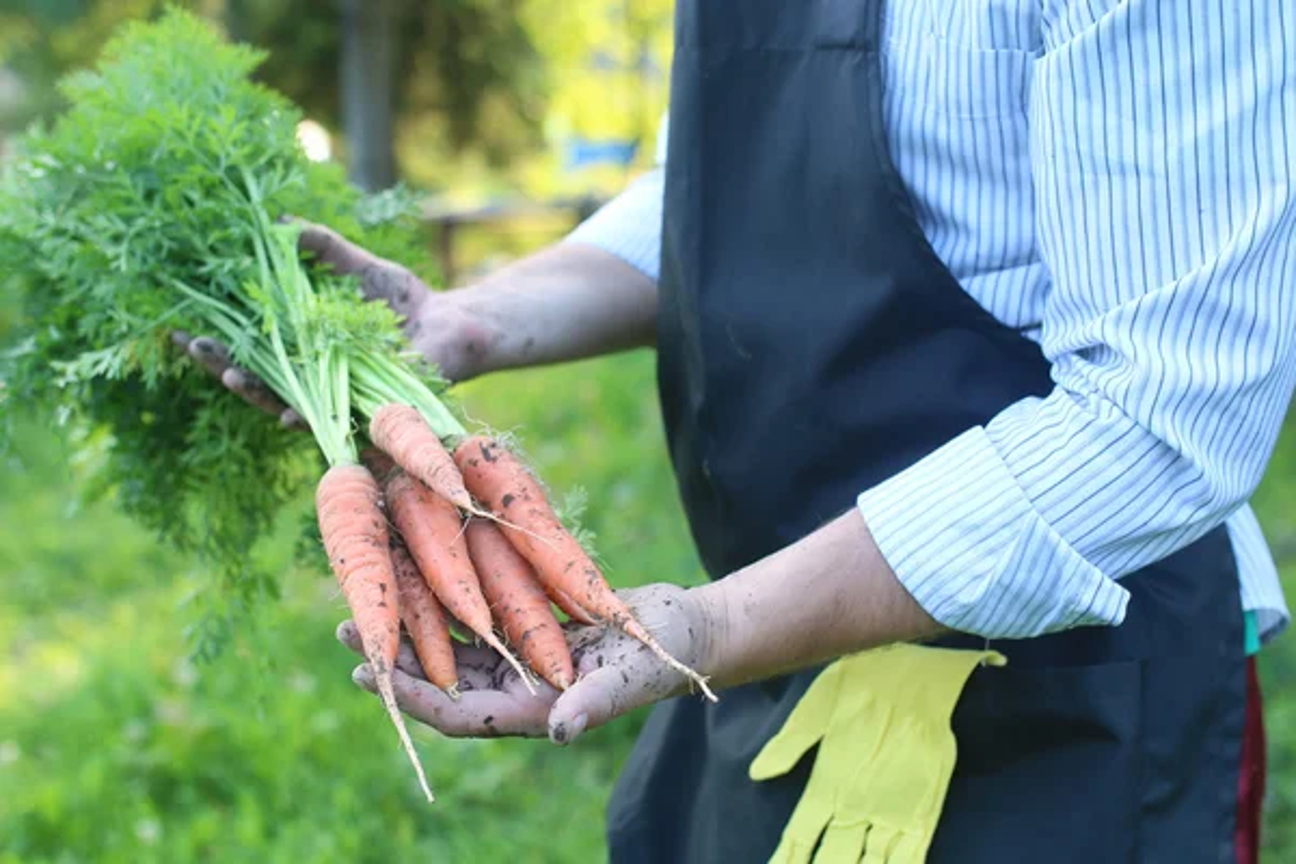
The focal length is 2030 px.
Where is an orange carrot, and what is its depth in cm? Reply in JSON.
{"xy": [363, 577], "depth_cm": 99.3}
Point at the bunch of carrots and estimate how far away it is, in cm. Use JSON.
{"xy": [459, 560], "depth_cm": 101.8}
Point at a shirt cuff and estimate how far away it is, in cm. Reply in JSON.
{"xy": [983, 549], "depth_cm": 89.0}
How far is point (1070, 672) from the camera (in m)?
0.99
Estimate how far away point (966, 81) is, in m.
0.94
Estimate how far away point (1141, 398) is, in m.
0.86
